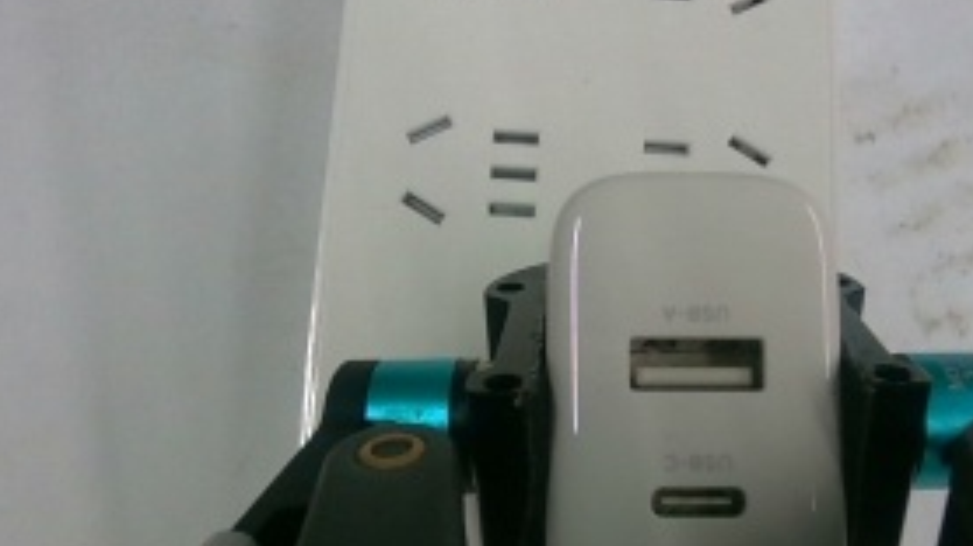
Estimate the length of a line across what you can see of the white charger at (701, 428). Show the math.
Physical size ≈ 3.4 cm
Edges: (554, 428), (838, 428)
Size in the image = 838 - 554 = 284 px
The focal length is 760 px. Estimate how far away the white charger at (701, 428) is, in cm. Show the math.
Depth = focal length × physical size / size in the image = 760 × 3.4 / 284 = 9.1 cm
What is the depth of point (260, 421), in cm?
14.5
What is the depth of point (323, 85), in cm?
15.6
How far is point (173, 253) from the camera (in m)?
0.148
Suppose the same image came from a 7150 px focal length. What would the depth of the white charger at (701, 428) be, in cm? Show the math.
Depth = focal length × physical size / size in the image = 7150 × 3.4 / 284 = 85.6 cm
